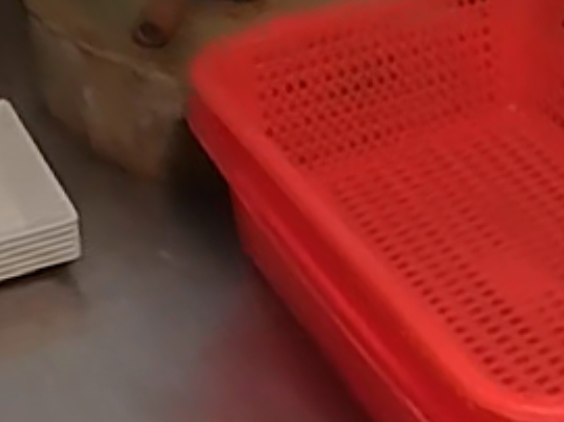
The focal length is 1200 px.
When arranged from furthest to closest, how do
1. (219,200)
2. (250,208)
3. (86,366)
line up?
(219,200) → (86,366) → (250,208)

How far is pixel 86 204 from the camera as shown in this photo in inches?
42.99

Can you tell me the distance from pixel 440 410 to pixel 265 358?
0.821 feet

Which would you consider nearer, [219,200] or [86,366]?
[86,366]

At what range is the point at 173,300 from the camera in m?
0.96

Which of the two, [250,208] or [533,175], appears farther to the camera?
[533,175]

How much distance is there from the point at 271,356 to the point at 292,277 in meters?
0.12

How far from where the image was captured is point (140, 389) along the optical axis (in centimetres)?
88.0

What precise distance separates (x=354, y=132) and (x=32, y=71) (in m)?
0.30

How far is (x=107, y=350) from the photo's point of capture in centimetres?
92.3

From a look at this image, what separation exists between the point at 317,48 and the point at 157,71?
0.15m

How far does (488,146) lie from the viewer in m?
0.99

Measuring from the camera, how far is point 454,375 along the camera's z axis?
0.65 metres

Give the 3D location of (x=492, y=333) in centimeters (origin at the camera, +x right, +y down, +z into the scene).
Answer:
(14.6, 8.5, 82.8)

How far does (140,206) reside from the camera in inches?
42.21

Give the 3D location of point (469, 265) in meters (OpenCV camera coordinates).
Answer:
(0.140, 0.040, 0.892)

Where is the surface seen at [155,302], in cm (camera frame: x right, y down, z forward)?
(-9.9, 7.2, 96.0)

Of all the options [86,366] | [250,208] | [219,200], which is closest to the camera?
[250,208]

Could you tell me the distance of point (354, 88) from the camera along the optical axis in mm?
973

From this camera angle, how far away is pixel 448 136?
998 millimetres

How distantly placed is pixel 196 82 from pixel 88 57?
14.7cm

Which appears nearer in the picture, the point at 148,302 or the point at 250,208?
the point at 250,208

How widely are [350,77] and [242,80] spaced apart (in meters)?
0.10
